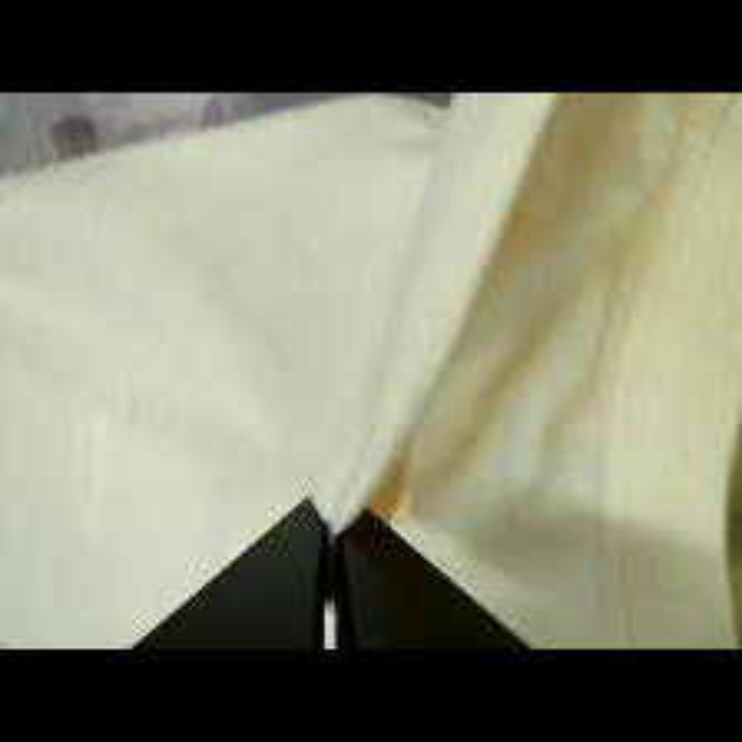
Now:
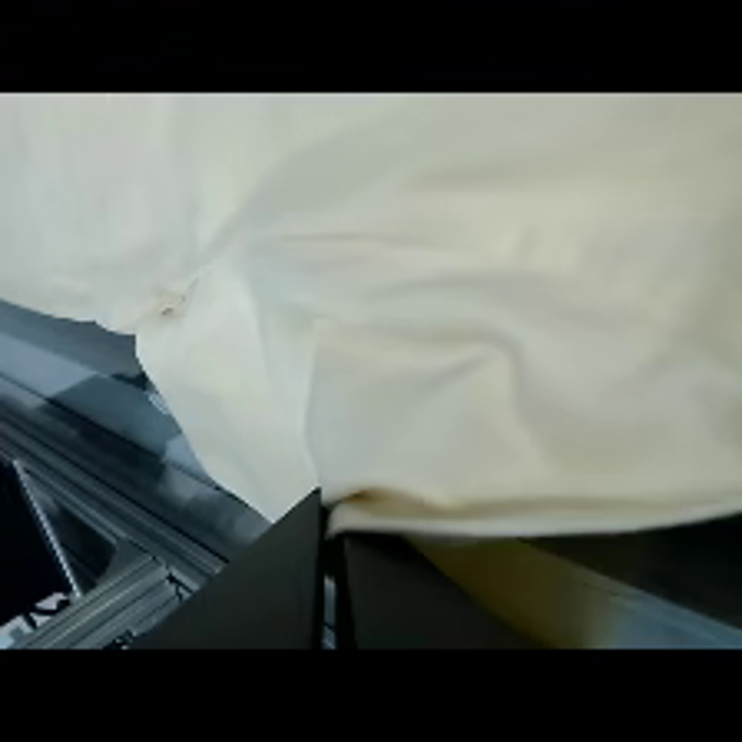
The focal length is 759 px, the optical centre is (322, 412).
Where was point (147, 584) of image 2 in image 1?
out of view
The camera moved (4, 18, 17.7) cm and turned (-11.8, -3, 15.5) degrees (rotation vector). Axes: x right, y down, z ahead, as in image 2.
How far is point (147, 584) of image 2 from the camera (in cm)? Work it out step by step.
Same point in image 1: out of view, so can't triangulate
Depth by eye ≈ 40.0 cm
